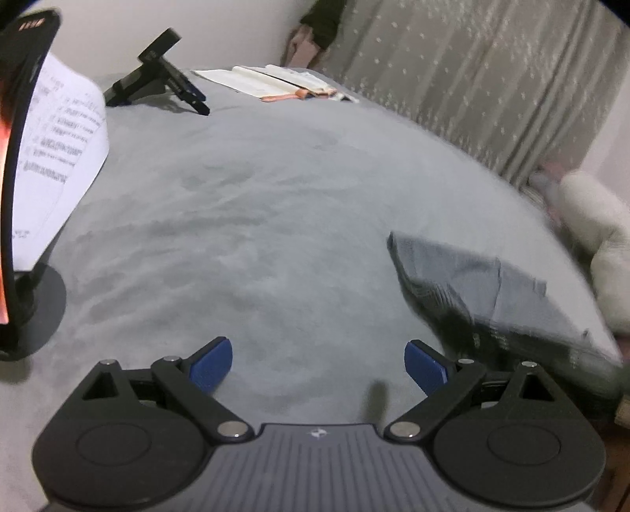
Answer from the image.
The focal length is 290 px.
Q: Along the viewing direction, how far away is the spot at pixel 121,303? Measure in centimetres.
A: 14.5 cm, roughly.
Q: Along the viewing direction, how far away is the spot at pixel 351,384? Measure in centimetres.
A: 16.1 cm, roughly.
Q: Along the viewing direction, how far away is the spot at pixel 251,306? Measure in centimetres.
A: 17.7 cm, roughly.
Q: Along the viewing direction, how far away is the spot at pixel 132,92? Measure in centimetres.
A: 36.6 cm, roughly.
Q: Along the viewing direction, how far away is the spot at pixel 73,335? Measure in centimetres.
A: 11.8 cm, roughly.
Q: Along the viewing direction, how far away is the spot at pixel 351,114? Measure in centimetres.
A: 78.6 cm, roughly.
